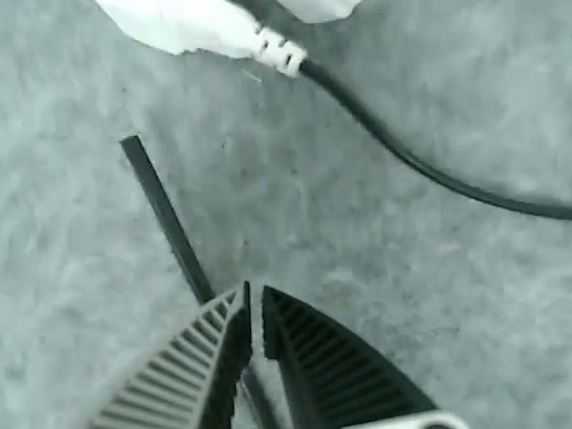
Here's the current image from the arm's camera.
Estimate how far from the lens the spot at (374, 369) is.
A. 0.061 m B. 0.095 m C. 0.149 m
B. 0.095 m
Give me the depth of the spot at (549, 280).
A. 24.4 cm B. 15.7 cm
B. 15.7 cm
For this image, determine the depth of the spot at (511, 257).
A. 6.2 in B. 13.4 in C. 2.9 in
A. 6.2 in
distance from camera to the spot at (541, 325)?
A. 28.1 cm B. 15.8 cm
B. 15.8 cm
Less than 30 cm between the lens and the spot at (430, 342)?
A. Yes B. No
A. Yes
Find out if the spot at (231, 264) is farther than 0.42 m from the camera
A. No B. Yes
A. No
